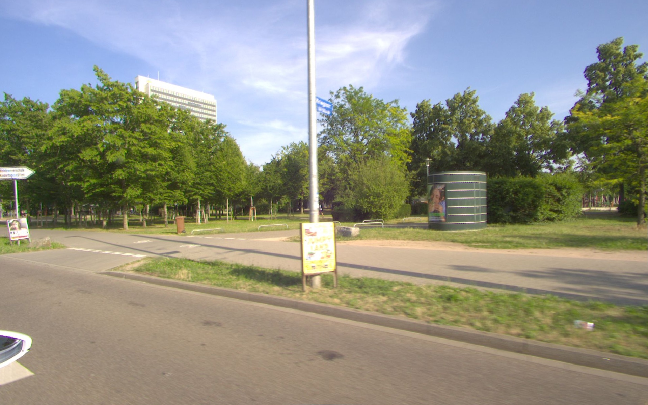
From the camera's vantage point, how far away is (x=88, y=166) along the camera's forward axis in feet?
74.0

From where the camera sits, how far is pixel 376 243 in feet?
38.9

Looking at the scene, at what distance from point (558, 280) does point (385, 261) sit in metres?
3.60

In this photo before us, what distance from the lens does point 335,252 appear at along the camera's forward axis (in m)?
6.02

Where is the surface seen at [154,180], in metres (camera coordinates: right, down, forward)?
(-11.11, -1.78, 21.71)

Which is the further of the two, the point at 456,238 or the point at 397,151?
the point at 397,151

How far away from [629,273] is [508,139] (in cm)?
3309

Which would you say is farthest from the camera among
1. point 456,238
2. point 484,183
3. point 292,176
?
point 292,176

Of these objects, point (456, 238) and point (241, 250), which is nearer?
point (241, 250)

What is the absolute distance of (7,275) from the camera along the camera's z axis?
8.30 meters

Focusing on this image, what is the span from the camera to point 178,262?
9.12m

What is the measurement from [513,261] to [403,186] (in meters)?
17.9

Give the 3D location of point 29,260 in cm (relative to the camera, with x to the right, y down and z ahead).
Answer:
(-985, 167, 1107)

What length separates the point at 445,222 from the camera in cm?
1542

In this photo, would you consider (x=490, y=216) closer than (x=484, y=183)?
No

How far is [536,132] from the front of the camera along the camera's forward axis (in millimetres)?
36675

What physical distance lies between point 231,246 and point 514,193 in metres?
15.2

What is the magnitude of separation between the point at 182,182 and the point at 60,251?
1220cm

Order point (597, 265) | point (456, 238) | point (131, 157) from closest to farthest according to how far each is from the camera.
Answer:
point (597, 265)
point (456, 238)
point (131, 157)

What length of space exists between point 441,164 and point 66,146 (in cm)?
3663

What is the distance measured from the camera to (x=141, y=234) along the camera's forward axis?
18073 millimetres

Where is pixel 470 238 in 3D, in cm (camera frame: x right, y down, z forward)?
(538, 105, 1218)

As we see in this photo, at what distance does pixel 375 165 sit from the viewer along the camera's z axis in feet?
87.4
